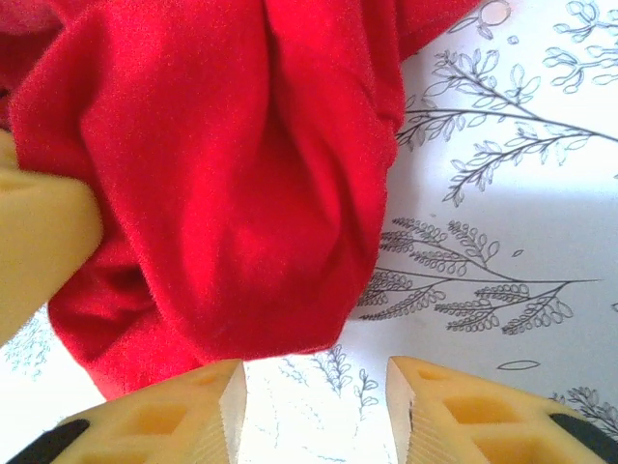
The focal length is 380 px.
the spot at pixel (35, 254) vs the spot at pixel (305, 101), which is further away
My answer is the spot at pixel (305, 101).
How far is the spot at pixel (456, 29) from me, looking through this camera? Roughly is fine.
The depth is 13 cm.
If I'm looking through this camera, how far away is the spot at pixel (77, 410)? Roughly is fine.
That's 18 cm.
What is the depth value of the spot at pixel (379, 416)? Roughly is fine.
It's about 12 cm away.
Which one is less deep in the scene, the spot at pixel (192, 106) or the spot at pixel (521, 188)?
It's the spot at pixel (192, 106).
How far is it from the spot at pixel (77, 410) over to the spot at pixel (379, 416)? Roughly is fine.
Around 15 cm, point to point.
